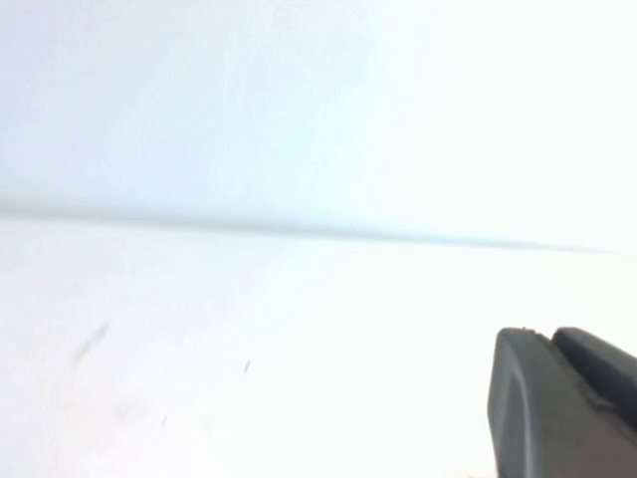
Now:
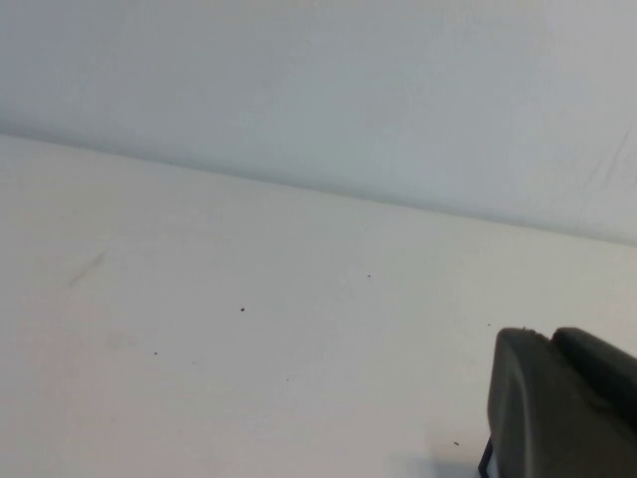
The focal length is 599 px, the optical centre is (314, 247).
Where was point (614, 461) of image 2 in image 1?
on the gripper
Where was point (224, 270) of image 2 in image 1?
[231, 316]
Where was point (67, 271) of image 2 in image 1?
[78, 332]
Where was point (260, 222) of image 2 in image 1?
[263, 263]
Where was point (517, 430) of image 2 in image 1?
on the gripper
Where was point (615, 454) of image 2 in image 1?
on the gripper
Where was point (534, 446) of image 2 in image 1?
on the gripper
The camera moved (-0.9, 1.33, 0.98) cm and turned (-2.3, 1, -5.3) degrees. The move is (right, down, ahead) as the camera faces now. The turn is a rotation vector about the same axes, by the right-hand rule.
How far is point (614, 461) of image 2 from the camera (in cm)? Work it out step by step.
In image 1: it moves with the camera, so can't triangulate
Depth by eye: about 6.9 cm
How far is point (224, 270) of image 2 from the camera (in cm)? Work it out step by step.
In image 1: (231, 316)
Lens distortion: small
Without the rotation = (231, 316) rotated by (2.3, -1, 5.3) degrees = (216, 283)
Shift in y = 283 - 270 = 13 px
Pixels from centre = 283 - 247 = 36 px
Depth = (focal length * move down - pixels from centre * move ahead) / shift = (599 * 1.33 - 36 * 0.98) / 13 = (796.67 - 35.28) / 13 = 761.39 / 13 = 58.6 cm
